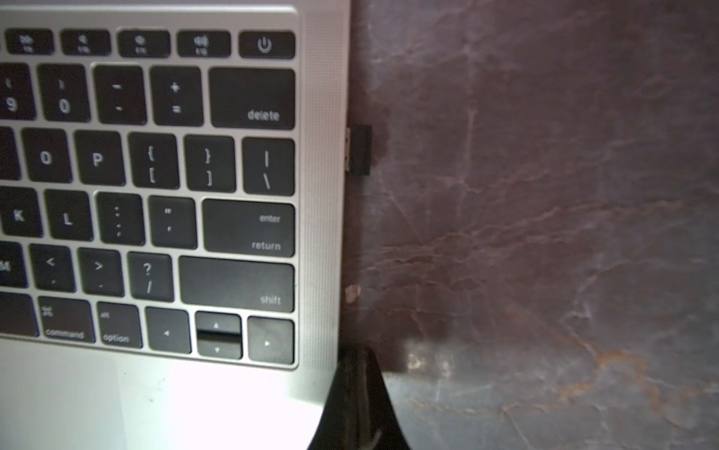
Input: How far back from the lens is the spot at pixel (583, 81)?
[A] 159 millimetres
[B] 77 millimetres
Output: B
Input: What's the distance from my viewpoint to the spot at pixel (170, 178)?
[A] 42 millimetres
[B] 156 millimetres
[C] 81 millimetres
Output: C
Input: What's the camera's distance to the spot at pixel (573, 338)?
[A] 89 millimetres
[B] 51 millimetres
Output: A
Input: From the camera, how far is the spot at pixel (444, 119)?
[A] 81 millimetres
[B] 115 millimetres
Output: A
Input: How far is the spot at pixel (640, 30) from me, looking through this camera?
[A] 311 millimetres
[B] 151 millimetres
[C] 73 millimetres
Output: C
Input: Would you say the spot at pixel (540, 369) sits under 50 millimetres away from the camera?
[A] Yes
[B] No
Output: B
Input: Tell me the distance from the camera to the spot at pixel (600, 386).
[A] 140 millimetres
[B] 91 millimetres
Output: B
